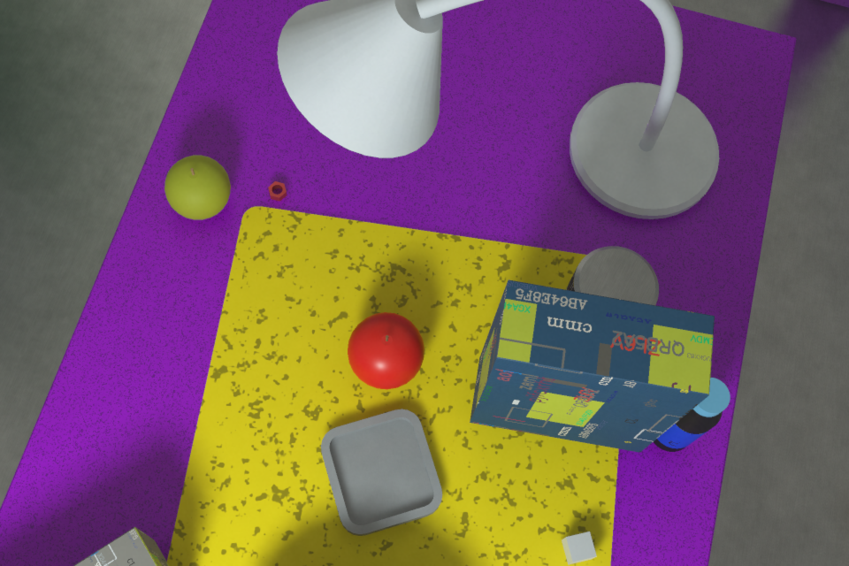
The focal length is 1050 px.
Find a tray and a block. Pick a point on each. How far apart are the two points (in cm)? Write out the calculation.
Tray: pixel (381, 472), depth ≈ 94.0 cm
Block: pixel (578, 547), depth ≈ 90.8 cm
Gap in the image plane ≈ 18.1 cm
Depth gap = 94.0 − 90.8 = 3.2 cm
Distance = √(gap in the image plane² + depth gap²) = √(18.1² + 3.2²) = 18.4 cm
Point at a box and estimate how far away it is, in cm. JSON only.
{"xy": [591, 367], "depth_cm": 77.3}
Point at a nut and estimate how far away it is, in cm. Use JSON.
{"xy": [279, 195], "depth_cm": 102.7}
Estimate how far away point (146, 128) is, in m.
1.920
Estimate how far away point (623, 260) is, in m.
0.910
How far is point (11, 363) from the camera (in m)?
1.751
